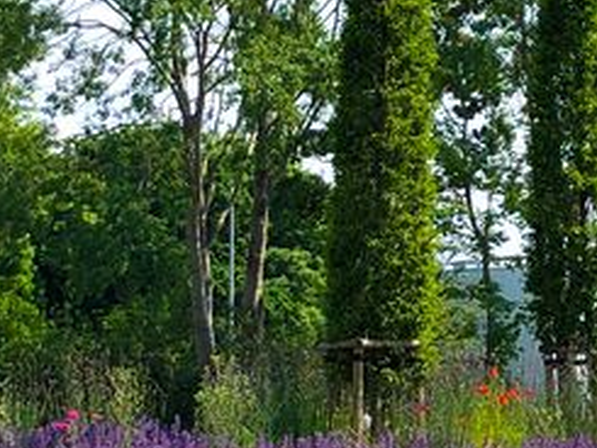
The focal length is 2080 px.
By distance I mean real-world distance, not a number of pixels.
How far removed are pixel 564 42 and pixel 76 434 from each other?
7346 millimetres

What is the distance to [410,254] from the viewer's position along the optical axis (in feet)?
69.6

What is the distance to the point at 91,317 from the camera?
5675cm

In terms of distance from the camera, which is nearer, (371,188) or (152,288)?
(371,188)

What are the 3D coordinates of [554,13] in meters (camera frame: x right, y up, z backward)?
(2.82, 2.33, -22.84)

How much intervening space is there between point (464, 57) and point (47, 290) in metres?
31.3

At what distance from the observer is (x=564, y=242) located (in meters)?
22.3

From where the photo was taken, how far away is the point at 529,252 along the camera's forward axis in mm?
22734

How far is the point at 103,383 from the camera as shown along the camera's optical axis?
2769cm

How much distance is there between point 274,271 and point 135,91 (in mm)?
14880

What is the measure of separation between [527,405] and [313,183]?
988 inches

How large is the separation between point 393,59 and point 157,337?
75.4ft

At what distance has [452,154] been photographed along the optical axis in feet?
124

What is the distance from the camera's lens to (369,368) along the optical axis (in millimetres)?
21033

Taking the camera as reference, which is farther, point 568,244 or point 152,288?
point 152,288

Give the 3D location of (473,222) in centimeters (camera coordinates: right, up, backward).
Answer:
(334, 2, -3955)

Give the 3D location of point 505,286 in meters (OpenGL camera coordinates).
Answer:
(5.29, -1.59, -52.97)

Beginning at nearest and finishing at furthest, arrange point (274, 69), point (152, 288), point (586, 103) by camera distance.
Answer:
point (586, 103) → point (274, 69) → point (152, 288)

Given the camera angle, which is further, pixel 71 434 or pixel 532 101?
pixel 532 101

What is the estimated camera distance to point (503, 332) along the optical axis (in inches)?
1560

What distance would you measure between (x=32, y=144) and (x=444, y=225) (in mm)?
8673

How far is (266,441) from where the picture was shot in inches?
716

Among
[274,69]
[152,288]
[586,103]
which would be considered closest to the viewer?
[586,103]
